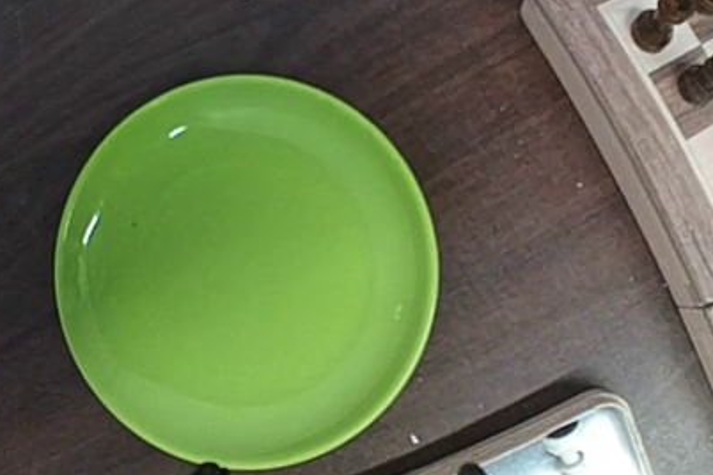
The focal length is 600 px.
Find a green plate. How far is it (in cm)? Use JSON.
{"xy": [247, 250], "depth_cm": 23.1}
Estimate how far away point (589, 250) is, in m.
0.222
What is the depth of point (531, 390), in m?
0.216
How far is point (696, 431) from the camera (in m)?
0.204
